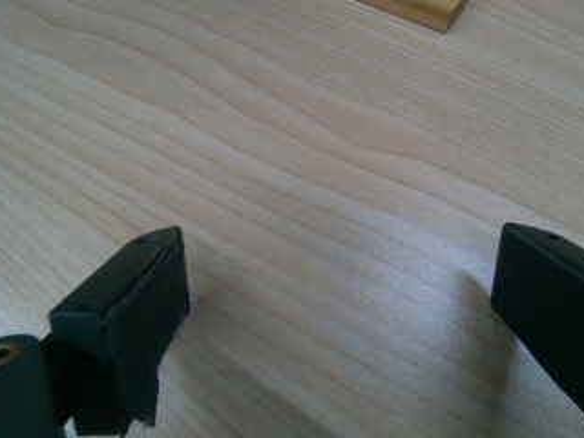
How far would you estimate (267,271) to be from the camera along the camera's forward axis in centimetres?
11.0

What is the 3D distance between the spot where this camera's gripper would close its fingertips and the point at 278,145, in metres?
0.040

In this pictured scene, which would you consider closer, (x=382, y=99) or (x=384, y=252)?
(x=384, y=252)

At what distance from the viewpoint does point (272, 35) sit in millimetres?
157

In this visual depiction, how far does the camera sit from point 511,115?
0.134 metres

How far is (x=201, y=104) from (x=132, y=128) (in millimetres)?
25

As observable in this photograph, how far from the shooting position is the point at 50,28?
0.163m

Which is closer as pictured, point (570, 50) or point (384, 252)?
point (384, 252)

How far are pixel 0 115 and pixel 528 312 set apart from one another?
0.170m

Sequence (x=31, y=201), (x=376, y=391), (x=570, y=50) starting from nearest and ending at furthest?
(x=376, y=391) < (x=31, y=201) < (x=570, y=50)

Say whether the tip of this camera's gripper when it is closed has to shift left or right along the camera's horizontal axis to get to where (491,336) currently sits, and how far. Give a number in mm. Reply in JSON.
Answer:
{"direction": "right", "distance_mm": 38}

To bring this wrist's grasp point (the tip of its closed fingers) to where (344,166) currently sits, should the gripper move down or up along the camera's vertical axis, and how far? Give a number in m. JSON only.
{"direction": "up", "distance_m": 0.023}

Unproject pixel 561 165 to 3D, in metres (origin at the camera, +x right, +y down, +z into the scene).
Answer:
(0.087, -0.017, 0.124)

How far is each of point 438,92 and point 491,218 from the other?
0.052 meters

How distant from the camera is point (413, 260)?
0.110 m

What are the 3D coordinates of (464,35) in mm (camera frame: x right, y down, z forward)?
(69, -73, 154)

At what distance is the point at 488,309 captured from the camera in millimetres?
102

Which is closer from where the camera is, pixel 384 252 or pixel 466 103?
pixel 384 252

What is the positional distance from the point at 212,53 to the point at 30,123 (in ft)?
0.224

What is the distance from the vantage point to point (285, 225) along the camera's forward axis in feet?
0.382

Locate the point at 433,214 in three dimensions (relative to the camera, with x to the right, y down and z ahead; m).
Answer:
(0.042, -0.001, 0.116)

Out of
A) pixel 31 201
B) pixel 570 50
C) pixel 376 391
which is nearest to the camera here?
pixel 376 391

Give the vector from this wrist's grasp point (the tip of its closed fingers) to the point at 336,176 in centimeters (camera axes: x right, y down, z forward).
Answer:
(0.1, -2.0, 1.2)

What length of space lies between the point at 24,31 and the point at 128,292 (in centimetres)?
15.3

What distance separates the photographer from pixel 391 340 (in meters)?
0.100

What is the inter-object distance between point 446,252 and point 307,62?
0.087m

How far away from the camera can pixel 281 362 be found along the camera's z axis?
0.322ft
